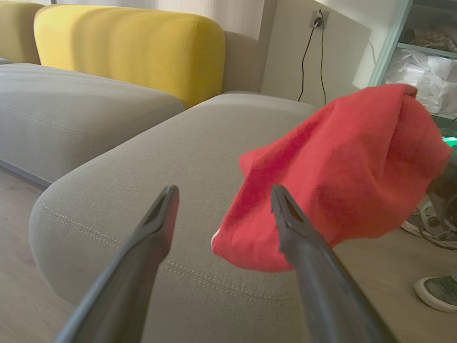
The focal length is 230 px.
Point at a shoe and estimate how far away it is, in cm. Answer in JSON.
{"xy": [444, 292], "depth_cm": 66.6}
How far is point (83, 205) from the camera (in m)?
0.407
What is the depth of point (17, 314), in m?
0.532
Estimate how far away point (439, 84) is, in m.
1.005
